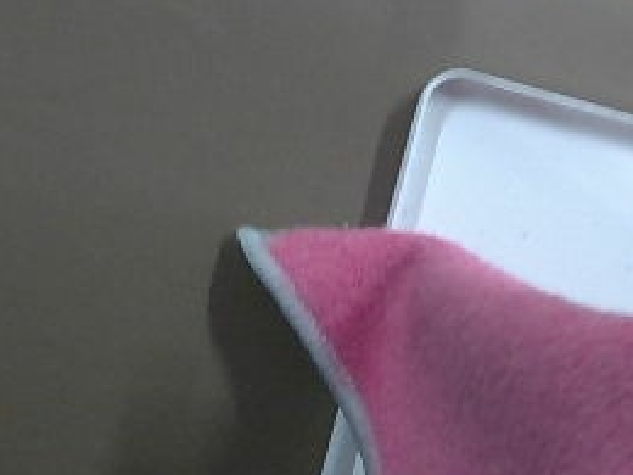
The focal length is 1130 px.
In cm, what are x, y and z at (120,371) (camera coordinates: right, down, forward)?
(-5.2, 3.5, 30.8)

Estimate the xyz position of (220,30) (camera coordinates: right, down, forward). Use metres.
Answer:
(-0.025, -0.054, 0.300)

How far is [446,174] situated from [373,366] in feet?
0.269

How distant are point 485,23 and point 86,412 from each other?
0.150 meters

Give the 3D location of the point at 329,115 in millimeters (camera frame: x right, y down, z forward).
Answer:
(4, -33, 306)

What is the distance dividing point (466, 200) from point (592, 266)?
42 millimetres

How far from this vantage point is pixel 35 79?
0.297 metres

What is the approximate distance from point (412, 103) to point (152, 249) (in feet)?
0.262

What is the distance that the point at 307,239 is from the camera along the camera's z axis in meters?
0.296

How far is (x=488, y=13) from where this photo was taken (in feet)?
1.008

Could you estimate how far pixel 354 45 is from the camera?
30.4 cm

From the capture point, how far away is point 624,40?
12.30 inches

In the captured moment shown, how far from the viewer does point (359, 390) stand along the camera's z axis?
9.74 inches

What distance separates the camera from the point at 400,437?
0.747ft

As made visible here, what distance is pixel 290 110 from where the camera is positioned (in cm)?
30.5

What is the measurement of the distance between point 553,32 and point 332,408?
0.121 m

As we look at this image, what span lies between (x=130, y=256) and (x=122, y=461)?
0.055 metres

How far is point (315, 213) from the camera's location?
308mm
